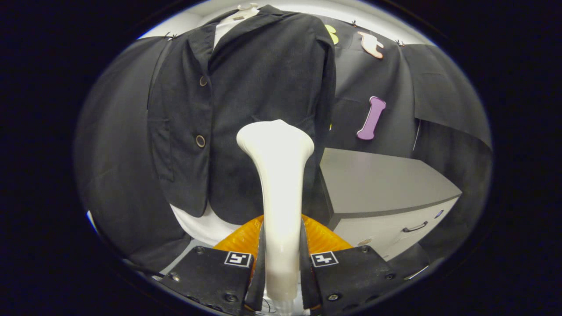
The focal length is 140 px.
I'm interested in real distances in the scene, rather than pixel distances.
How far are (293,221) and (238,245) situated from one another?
0.051 m

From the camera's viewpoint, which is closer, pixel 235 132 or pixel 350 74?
pixel 235 132

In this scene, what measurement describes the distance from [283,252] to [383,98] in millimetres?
889

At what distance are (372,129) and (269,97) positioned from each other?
71.2cm

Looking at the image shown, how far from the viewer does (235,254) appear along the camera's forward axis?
0.202 feet

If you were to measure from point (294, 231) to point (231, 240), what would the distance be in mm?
52

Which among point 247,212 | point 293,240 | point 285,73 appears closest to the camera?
point 293,240

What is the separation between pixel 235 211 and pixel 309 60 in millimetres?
351

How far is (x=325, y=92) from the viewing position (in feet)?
0.719

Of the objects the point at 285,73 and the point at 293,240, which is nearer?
the point at 293,240

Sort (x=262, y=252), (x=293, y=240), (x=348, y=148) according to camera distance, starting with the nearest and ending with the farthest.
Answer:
(x=262, y=252) < (x=293, y=240) < (x=348, y=148)

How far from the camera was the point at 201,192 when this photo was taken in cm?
22.1

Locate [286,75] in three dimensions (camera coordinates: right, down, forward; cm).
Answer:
(0.2, -15.5, 19.0)

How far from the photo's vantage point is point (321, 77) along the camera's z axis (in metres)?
0.202

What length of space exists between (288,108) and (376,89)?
71.3 centimetres

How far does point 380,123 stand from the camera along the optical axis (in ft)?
2.158

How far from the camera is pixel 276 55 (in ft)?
0.562

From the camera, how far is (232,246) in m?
0.076

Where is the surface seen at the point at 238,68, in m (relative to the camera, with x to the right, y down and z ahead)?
(-0.075, -0.170, 0.173)

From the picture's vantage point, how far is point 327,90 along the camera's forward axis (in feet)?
0.713

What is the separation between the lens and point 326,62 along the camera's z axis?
0.190m

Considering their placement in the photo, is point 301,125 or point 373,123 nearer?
point 301,125

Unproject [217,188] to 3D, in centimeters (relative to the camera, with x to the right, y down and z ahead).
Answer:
(-12.3, 6.1, 23.4)
